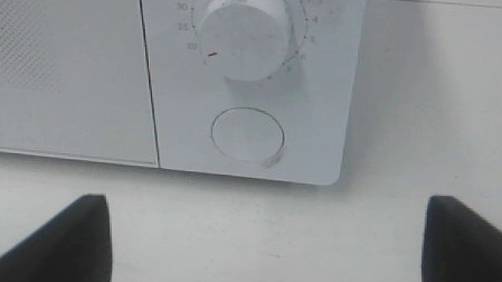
**Question:** Up or down, and how much, to bring the fingers in line with the microwave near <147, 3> in the wrist camera picture? I need it in millimetres. No need to be exact. Positive means up.
**Answer:** +22

**Question:** Find the depth of the microwave. I need it in millimetres. No need to be exact.
**Answer:** 236

**Question:** how far forward must the claw go to be level with the button near <248, 134>
I need it in millimetres. No need to be exact.
**Answer:** 143

**Question:** Left of the end effector or right of it, where's the microwave?
**Answer:** left

**Question:** How far left/right must the TCP travel to sit in line with the button near <248, 134>? I need it in millimetres. No need to be exact. Use signs: + is right.
**Answer:** -6

